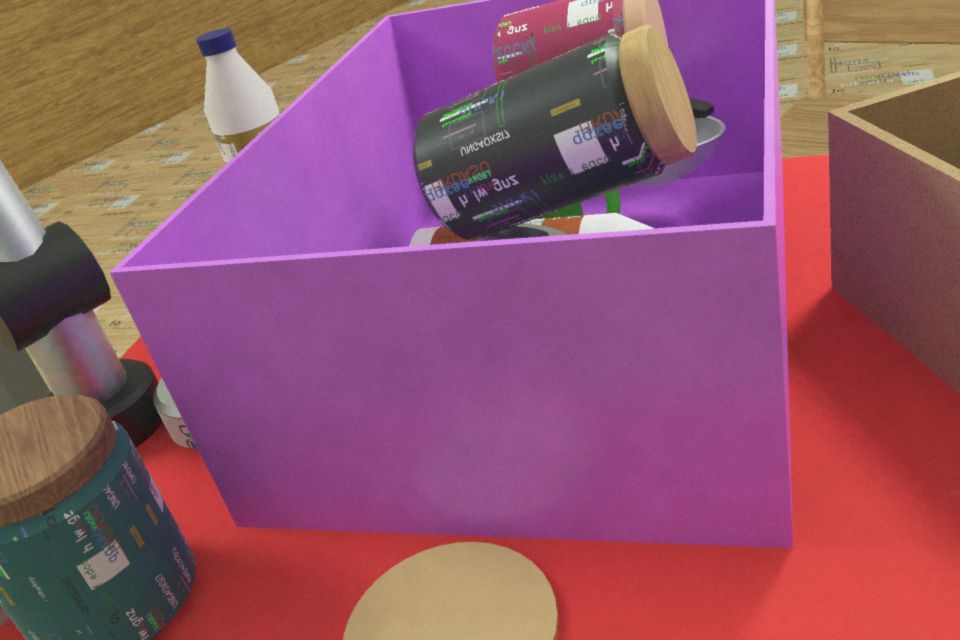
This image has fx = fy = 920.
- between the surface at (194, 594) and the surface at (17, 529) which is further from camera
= surface at (194, 594)
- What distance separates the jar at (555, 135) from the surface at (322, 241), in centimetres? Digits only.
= 22.3
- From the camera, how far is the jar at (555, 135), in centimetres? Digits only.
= 45.8
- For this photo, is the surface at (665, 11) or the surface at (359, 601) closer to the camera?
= surface at (359, 601)
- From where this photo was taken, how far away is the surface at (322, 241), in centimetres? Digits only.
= 62.3
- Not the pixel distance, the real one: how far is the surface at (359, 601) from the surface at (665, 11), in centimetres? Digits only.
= 48.2
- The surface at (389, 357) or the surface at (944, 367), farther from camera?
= surface at (944, 367)
